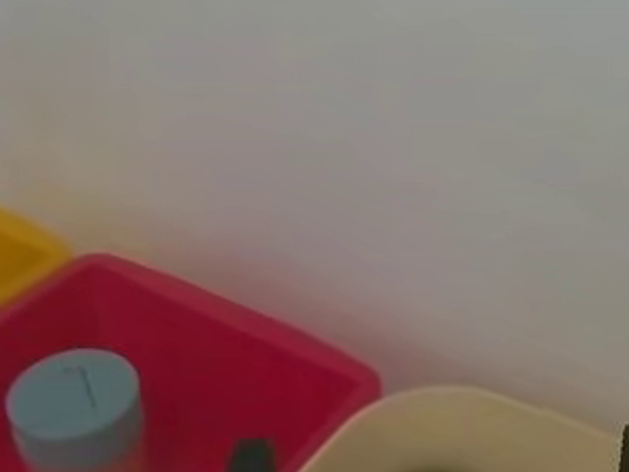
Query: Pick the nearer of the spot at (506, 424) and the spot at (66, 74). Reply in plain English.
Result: The spot at (506, 424) sits closer.
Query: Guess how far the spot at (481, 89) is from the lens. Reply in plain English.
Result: The camera is 33.0 centimeters from the spot at (481, 89).
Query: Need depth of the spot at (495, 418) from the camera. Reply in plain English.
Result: Roughly 33.7 centimeters from the viewpoint.
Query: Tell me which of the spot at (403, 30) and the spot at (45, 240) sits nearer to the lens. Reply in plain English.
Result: Looks like the spot at (403, 30).
